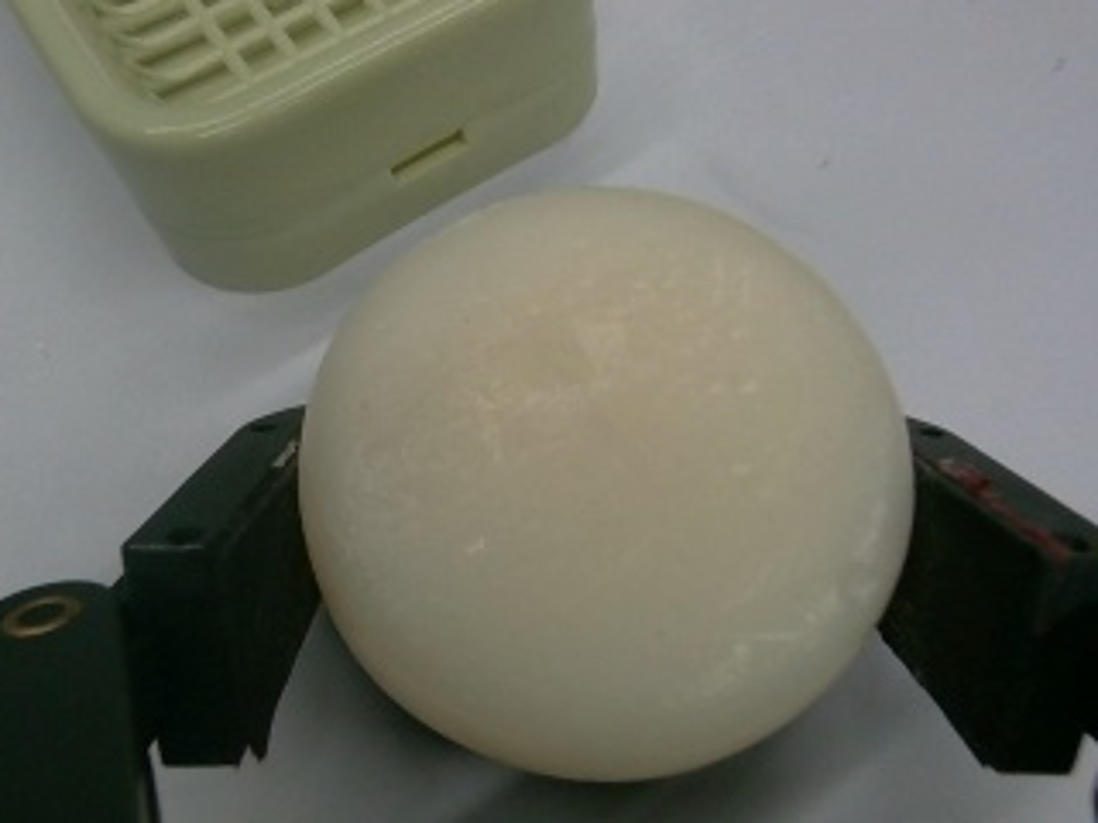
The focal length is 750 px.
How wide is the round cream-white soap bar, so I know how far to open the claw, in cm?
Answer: 6.0cm.
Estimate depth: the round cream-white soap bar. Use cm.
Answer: 6.9cm.
